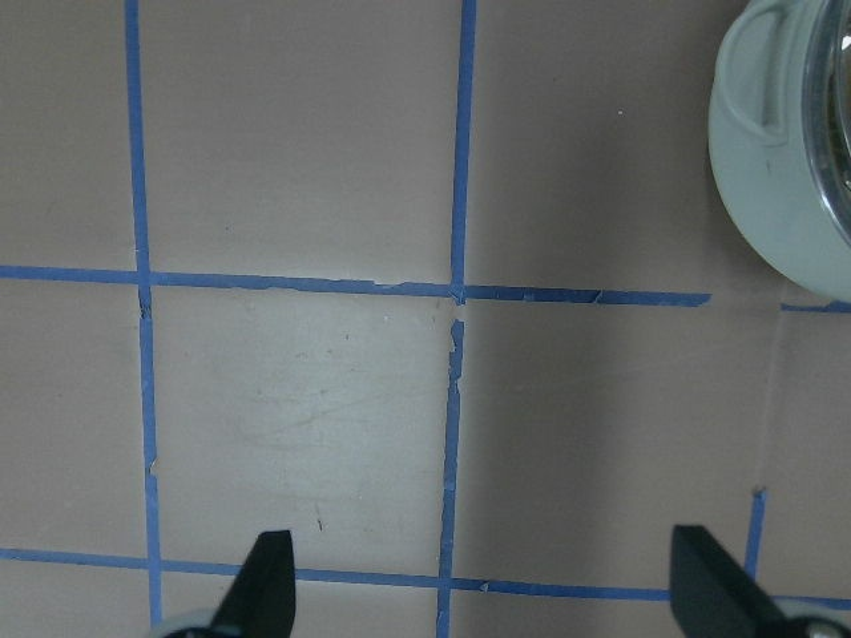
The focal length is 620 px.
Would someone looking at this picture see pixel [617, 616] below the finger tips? Yes.
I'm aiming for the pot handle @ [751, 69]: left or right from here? From what I can see, right.
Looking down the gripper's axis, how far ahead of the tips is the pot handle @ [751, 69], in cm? Roughly 19.9cm ahead of the tips.
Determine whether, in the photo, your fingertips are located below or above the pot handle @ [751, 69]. In the photo, the fingertips are below the pot handle @ [751, 69].
